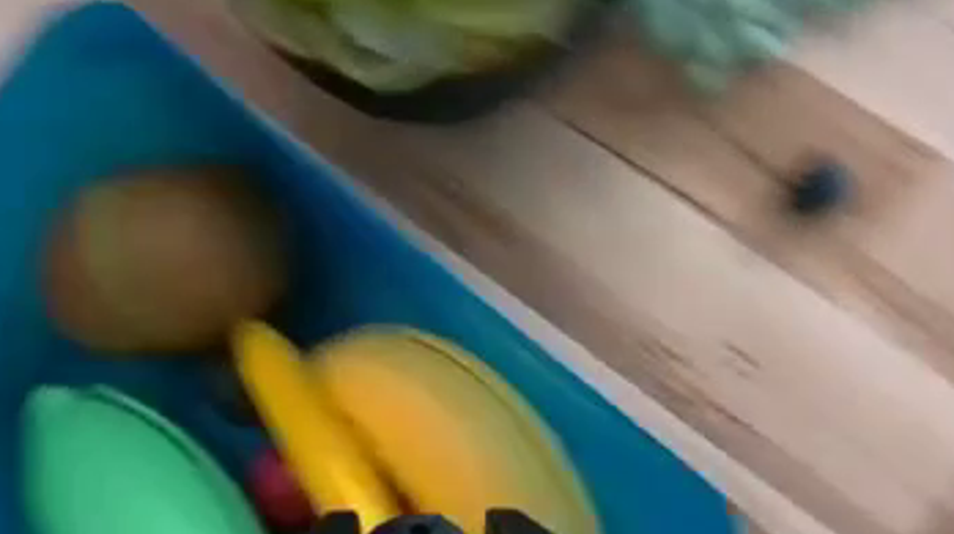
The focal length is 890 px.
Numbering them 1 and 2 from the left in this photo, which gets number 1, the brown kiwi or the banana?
the brown kiwi
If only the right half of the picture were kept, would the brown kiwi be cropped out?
yes
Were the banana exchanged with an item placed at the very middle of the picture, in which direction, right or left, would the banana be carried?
right
